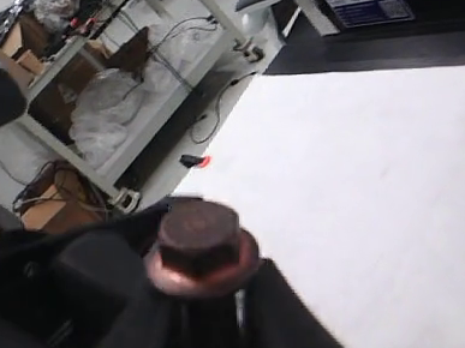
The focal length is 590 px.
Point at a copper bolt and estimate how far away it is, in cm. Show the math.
Pixel: (202, 257)
Endpoints: (202, 201), (202, 297)
Size in pixels = 297 - 201 = 96 px
Physical size ≈ 1.7 cm
Depth = focal length × physical size / size in pixels = 590 × 1.7 / 96 = 10.4 cm
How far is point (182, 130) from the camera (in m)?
3.04
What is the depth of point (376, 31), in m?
0.77
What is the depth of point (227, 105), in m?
2.88
